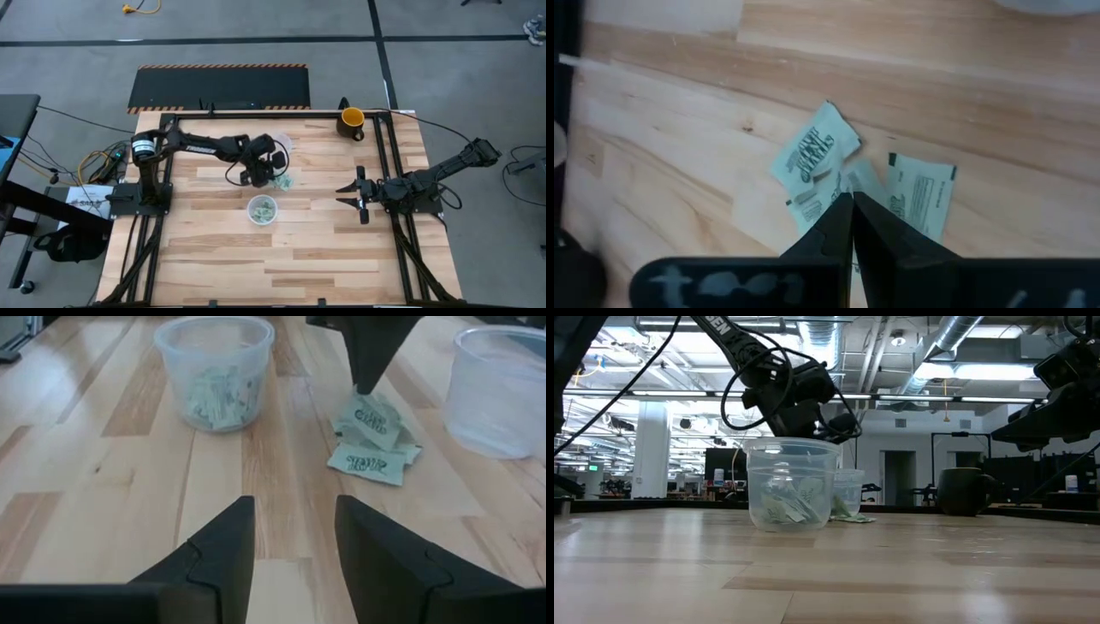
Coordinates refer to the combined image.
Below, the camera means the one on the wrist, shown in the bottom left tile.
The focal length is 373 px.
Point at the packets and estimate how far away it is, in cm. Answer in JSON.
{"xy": [370, 434], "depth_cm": 33.6}
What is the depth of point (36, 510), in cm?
27.4
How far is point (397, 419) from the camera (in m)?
0.340
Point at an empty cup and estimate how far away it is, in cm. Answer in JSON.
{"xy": [522, 386], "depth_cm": 26.9}
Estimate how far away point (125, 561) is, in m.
0.238
